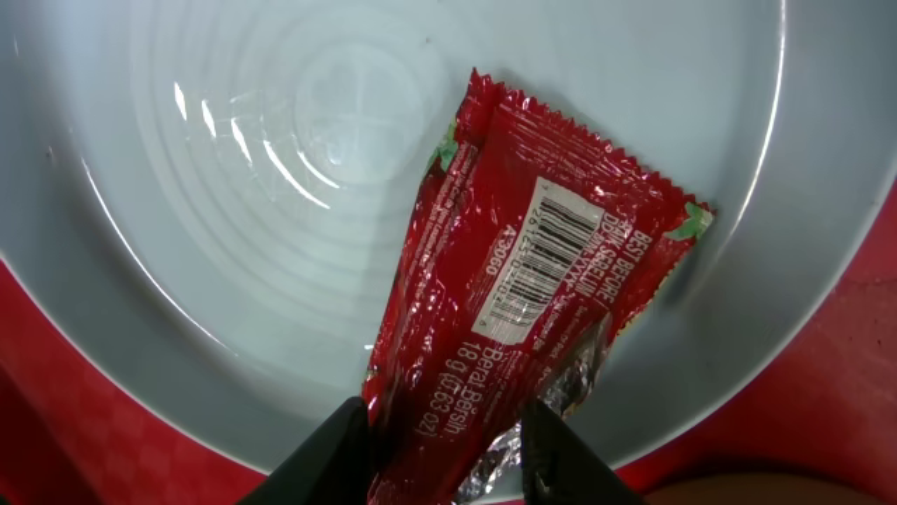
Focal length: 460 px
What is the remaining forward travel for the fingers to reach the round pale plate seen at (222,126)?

That'd be 1.5 inches.

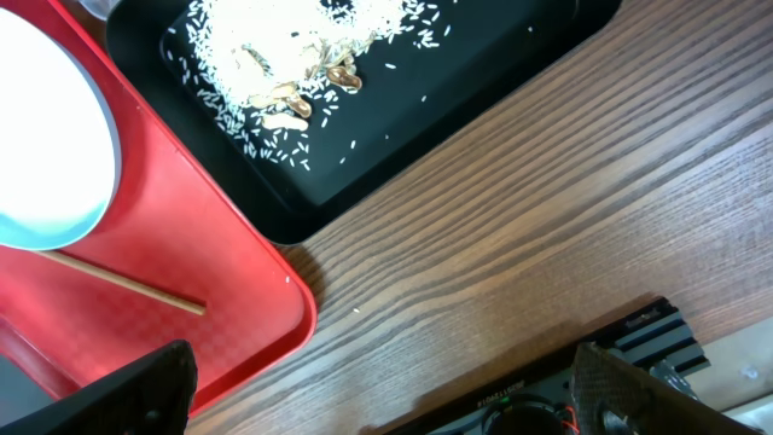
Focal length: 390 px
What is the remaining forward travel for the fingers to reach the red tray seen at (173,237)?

That'd be 8.7 inches.

